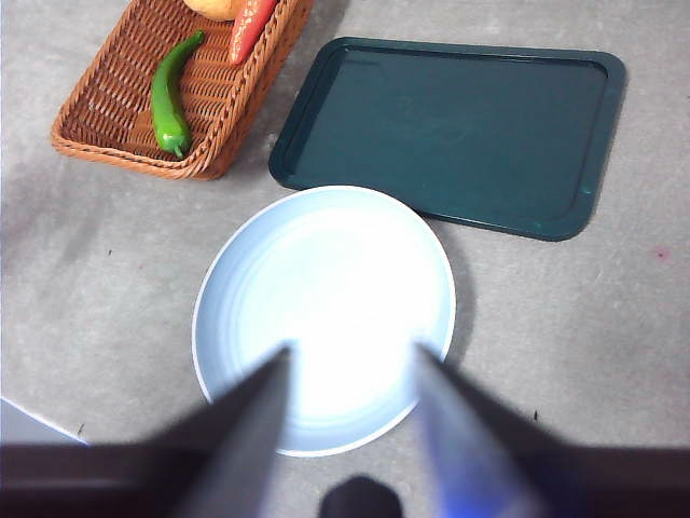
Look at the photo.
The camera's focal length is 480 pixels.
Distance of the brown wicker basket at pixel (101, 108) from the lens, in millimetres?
Somewhere near 482 millimetres.
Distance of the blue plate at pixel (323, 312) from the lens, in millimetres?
Somewhere near 372 millimetres.
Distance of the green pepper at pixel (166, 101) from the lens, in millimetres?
Somewhere near 455 millimetres.
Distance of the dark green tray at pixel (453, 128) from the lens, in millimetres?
Somewhere near 397 millimetres.
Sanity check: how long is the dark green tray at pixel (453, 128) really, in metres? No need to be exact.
0.27 metres or so.
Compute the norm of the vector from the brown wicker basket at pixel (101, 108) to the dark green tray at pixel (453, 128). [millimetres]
Approximately 343 millimetres.
